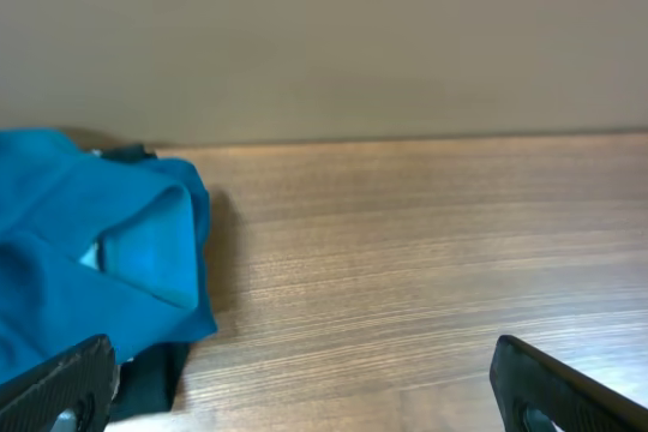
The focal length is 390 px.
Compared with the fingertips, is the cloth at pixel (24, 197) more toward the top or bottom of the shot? top
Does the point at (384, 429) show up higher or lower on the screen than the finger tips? lower
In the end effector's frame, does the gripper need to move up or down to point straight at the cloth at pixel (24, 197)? down
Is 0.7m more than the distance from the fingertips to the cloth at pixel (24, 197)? yes
